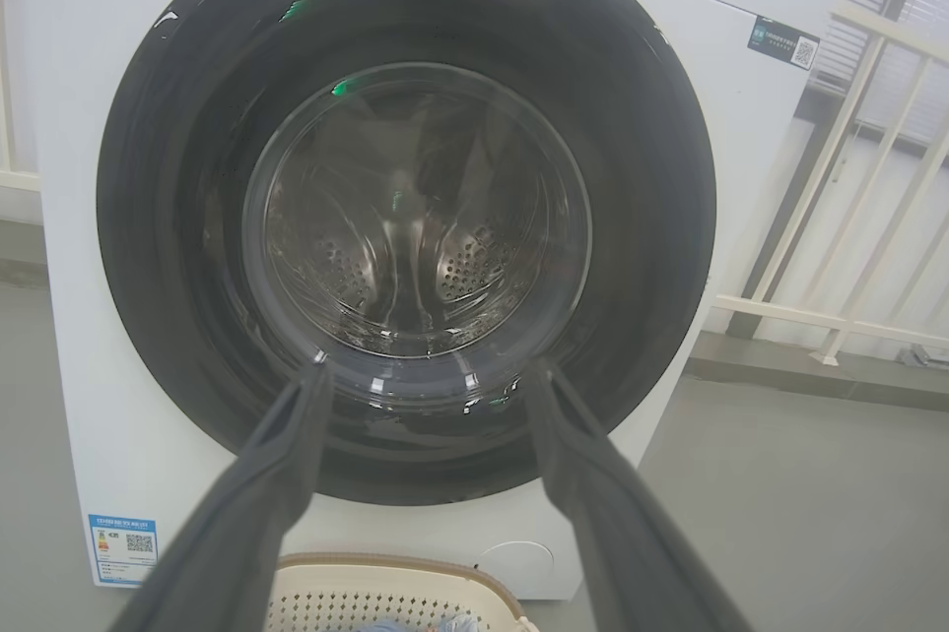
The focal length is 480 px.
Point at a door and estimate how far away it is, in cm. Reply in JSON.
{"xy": [648, 199], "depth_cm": 38.7}
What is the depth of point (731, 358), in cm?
155.3
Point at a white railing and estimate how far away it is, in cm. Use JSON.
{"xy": [895, 239], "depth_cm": 150.3}
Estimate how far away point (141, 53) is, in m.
0.314
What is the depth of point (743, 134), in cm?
41.4
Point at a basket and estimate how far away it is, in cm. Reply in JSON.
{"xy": [403, 587], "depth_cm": 52.6}
